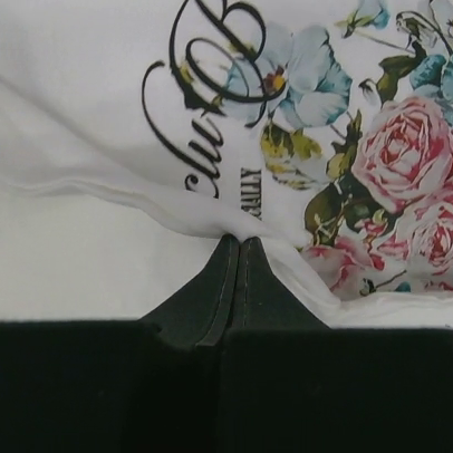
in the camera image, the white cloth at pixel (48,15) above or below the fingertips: above
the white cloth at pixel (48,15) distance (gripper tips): 13.2 centimetres
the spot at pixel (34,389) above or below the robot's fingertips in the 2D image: below
